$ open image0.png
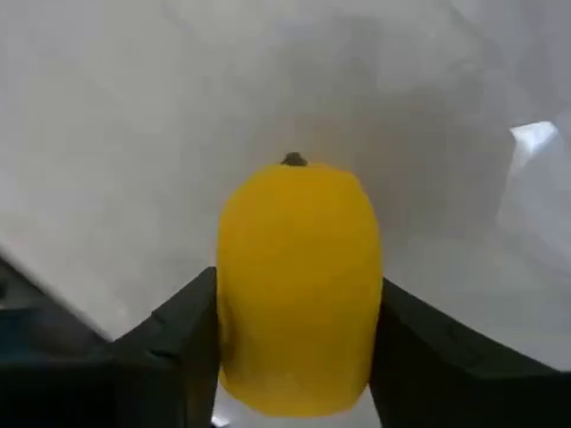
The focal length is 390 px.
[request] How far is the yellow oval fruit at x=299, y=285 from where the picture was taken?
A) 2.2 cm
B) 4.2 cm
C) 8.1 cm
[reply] C) 8.1 cm
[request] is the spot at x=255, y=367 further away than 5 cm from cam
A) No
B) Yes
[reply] B) Yes
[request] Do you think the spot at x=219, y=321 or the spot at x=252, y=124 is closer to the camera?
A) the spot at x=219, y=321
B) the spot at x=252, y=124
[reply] A) the spot at x=219, y=321
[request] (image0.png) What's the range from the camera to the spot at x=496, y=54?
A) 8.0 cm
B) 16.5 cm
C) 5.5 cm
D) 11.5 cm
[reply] D) 11.5 cm
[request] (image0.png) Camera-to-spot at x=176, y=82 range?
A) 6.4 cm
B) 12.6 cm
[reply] B) 12.6 cm
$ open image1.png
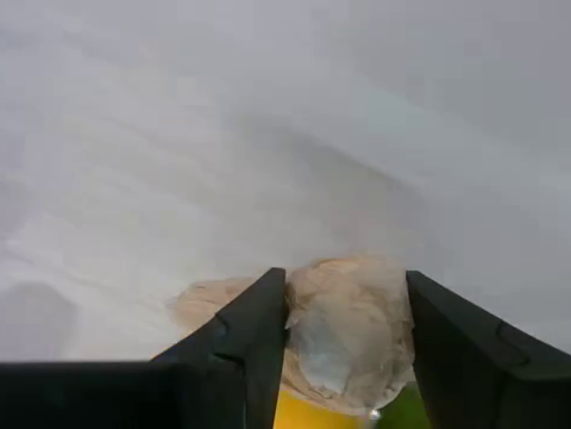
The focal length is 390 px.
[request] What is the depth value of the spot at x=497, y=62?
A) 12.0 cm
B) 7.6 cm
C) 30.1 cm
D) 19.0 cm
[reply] A) 12.0 cm
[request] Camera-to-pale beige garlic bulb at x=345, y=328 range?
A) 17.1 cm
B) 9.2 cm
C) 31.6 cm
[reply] B) 9.2 cm
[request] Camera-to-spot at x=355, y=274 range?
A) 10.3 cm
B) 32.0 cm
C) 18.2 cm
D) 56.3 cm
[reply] A) 10.3 cm
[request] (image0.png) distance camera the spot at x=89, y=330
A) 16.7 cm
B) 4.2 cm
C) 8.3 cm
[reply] A) 16.7 cm
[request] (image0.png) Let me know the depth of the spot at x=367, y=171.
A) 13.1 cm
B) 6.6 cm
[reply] A) 13.1 cm
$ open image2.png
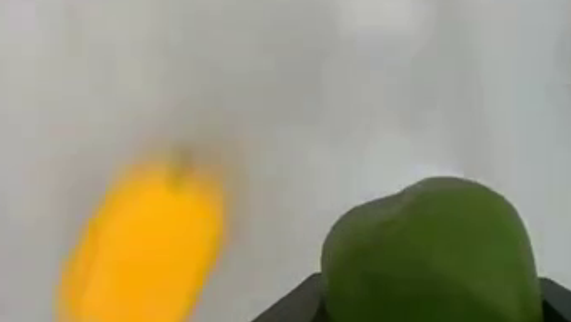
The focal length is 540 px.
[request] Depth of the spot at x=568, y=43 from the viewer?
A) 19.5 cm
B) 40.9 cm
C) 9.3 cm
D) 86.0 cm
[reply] A) 19.5 cm
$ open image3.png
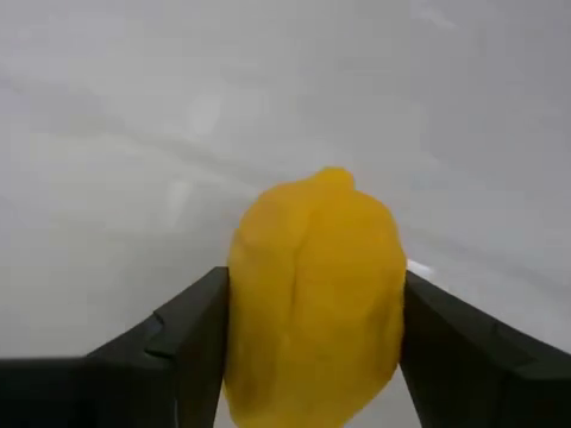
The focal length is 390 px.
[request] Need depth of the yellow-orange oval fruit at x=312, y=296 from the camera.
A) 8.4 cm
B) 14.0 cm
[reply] A) 8.4 cm
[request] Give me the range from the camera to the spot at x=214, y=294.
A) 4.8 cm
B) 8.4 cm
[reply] B) 8.4 cm
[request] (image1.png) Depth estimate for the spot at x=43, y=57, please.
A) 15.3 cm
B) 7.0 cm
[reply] A) 15.3 cm
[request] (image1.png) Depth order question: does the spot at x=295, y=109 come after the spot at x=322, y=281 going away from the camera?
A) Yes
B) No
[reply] A) Yes
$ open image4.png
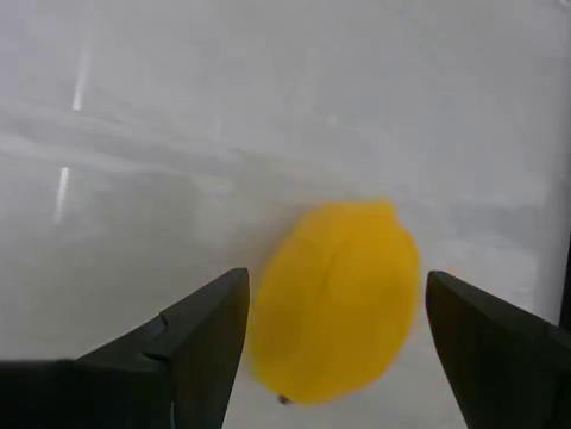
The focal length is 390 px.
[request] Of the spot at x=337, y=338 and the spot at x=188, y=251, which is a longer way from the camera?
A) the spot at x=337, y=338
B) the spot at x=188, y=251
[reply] B) the spot at x=188, y=251
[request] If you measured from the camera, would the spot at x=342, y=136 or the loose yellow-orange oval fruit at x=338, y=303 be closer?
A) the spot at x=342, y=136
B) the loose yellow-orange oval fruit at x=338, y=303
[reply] B) the loose yellow-orange oval fruit at x=338, y=303
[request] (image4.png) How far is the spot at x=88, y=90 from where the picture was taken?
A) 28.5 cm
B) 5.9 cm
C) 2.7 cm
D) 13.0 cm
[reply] D) 13.0 cm
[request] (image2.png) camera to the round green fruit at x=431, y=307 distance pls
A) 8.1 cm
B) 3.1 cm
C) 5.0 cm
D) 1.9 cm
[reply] A) 8.1 cm
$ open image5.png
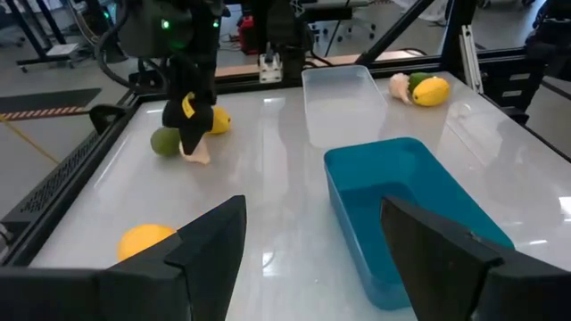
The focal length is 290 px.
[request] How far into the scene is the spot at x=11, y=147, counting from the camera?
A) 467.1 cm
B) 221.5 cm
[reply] B) 221.5 cm
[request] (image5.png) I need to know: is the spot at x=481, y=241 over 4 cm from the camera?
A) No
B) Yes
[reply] B) Yes
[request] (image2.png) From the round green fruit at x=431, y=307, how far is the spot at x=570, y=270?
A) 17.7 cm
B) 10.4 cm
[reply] A) 17.7 cm
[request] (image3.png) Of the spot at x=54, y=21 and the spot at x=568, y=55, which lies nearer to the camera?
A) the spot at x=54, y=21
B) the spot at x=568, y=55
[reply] A) the spot at x=54, y=21
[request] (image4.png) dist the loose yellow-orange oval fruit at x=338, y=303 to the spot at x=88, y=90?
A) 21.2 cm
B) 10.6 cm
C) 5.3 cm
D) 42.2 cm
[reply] B) 10.6 cm
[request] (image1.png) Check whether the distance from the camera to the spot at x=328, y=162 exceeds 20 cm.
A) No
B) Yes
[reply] A) No
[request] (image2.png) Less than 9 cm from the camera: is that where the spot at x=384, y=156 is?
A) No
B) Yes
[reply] A) No
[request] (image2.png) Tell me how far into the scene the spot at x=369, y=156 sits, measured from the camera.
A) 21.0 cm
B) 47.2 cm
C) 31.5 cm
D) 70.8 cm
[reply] A) 21.0 cm
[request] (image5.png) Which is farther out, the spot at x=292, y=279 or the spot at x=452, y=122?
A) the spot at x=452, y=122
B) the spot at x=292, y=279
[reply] A) the spot at x=452, y=122
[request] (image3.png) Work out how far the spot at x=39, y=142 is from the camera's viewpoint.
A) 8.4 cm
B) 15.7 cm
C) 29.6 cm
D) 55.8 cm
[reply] B) 15.7 cm
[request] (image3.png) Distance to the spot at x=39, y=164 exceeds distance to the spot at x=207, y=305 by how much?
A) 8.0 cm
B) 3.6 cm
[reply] A) 8.0 cm
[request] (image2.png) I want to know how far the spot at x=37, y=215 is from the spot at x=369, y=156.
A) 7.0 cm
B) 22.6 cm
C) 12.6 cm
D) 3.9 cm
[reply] C) 12.6 cm
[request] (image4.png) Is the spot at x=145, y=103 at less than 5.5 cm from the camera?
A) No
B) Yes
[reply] A) No
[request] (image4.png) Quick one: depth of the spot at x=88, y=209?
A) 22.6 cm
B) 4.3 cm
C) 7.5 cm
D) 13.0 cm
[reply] D) 13.0 cm
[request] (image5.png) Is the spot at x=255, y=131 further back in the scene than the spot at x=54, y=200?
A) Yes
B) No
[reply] A) Yes
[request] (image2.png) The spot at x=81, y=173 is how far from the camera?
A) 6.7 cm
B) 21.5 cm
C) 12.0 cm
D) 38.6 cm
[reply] B) 21.5 cm
